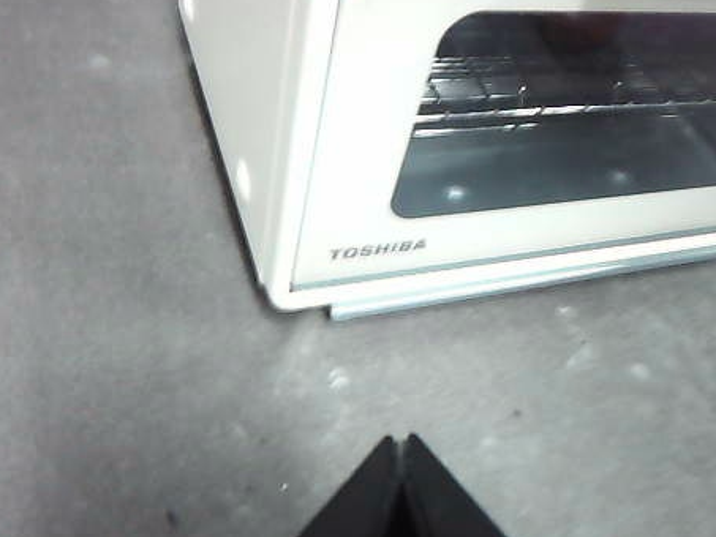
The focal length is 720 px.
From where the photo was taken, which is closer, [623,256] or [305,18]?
[305,18]

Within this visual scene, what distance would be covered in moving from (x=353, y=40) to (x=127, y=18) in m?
0.290

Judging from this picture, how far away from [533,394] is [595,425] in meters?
0.030

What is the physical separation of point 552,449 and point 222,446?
137mm

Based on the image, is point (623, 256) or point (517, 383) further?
point (623, 256)

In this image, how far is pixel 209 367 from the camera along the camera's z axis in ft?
0.979

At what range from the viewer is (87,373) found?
0.287 metres

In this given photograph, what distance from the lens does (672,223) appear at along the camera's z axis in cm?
34.1

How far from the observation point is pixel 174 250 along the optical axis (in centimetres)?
33.4

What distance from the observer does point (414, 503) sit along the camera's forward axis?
9.5cm

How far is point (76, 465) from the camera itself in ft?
0.864

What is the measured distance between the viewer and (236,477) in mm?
270

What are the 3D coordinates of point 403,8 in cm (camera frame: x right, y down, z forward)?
(1.3, -7.1, 19.6)

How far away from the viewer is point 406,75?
21.5cm

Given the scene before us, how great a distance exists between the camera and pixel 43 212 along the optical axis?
33.5 cm

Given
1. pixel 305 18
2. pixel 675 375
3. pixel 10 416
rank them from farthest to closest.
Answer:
1. pixel 675 375
2. pixel 10 416
3. pixel 305 18

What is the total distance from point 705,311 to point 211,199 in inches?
10.29

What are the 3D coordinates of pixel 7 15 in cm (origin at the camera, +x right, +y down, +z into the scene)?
(-19.7, -14.3, 42.2)

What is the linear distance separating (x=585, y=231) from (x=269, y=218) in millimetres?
147

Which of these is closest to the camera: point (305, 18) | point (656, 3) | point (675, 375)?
point (305, 18)

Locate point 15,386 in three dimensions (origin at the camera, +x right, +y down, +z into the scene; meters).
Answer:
(-0.128, 0.044, 0.279)

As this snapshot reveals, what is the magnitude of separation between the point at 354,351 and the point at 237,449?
2.64 inches

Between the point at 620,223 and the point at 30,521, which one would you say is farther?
the point at 620,223
